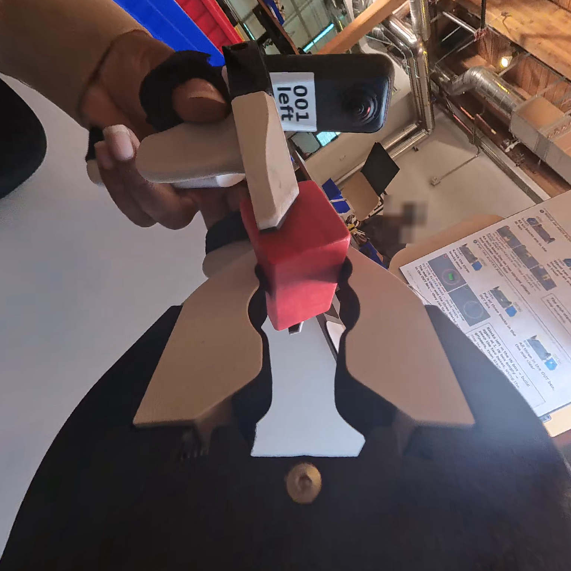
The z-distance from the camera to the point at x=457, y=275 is 49.5 centimeters.
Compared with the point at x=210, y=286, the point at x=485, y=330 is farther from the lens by 35.4 centimeters.
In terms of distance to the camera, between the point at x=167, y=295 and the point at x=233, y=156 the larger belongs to the point at x=167, y=295.
